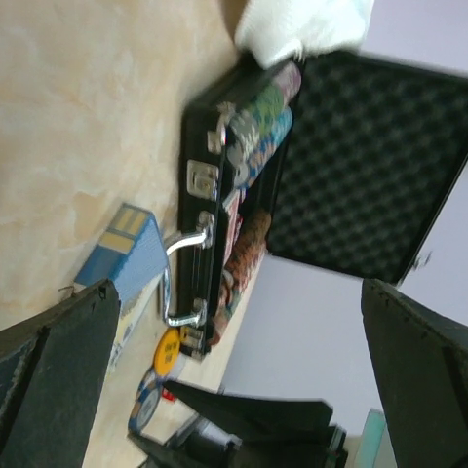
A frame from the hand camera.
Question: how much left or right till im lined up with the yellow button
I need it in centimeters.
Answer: Seen from the wrist camera, the yellow button is offset from the fingertips by 7.3 cm to the left.

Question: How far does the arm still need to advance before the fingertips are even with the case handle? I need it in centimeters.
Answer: Ignoring sideways offset, the case handle is ahead of the fingertips along the gripper's axis by 13.4 cm.

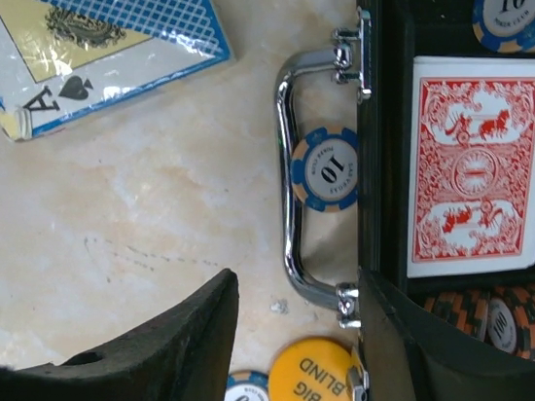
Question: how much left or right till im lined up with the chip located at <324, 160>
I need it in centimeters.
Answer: Seen from the wrist camera, the chip located at <324, 160> is offset from the fingertips by 1.0 cm to the right.

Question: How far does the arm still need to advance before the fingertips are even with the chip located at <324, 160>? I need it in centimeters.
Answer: Ignoring sideways offset, the chip located at <324, 160> is ahead of the fingertips along the gripper's axis by 6.2 cm.

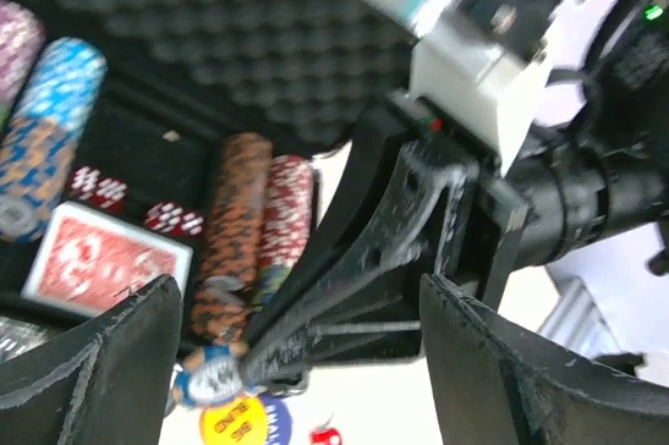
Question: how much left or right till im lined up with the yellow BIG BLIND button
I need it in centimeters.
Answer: Seen from the wrist camera, the yellow BIG BLIND button is offset from the fingertips by 4.5 cm to the left.

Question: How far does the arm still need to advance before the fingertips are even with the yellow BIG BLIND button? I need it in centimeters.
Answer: Ignoring sideways offset, the yellow BIG BLIND button is ahead of the fingertips along the gripper's axis by 4.3 cm.

